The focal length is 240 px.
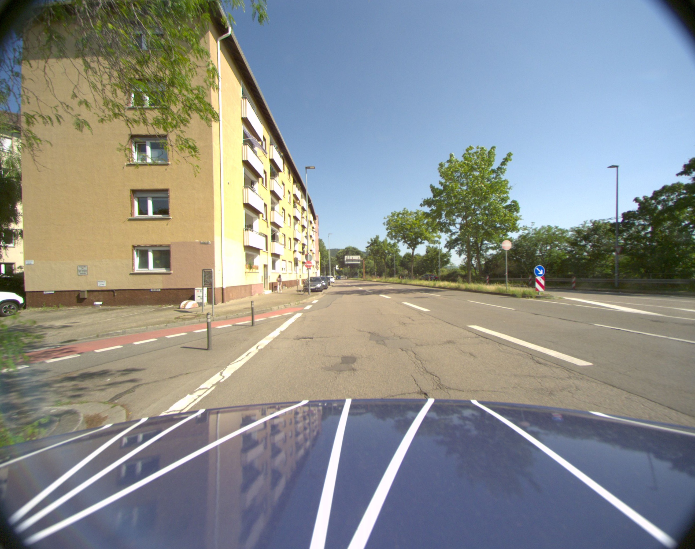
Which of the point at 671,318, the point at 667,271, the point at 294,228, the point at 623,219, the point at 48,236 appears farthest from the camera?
the point at 294,228

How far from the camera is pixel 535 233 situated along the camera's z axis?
29893 millimetres

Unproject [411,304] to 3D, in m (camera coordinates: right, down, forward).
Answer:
(3.24, 1.41, 12.67)

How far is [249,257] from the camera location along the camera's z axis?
18.9 metres

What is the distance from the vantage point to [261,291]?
18.9m

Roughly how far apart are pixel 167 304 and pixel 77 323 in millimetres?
3369

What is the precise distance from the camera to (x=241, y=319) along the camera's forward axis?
10.3 meters

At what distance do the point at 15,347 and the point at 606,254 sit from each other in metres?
33.4

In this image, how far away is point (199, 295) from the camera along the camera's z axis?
473 inches

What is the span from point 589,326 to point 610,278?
21194mm

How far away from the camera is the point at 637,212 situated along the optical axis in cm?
2031

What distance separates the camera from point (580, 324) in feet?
23.5

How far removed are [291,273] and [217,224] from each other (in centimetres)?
1653

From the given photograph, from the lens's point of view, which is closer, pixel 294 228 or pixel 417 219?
pixel 294 228

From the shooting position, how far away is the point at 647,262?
1972cm

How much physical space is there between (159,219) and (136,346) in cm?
851

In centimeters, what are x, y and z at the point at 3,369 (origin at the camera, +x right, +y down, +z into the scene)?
(-259, 69, 183)

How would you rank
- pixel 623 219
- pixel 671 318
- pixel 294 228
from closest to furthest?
pixel 671 318 < pixel 623 219 < pixel 294 228

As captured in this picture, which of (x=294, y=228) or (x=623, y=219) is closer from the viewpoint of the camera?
(x=623, y=219)

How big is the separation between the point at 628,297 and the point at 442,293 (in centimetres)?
1025

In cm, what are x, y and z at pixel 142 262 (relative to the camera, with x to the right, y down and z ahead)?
(-1077, -75, 1274)

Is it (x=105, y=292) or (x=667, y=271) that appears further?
(x=667, y=271)

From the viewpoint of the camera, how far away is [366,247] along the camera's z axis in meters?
51.8
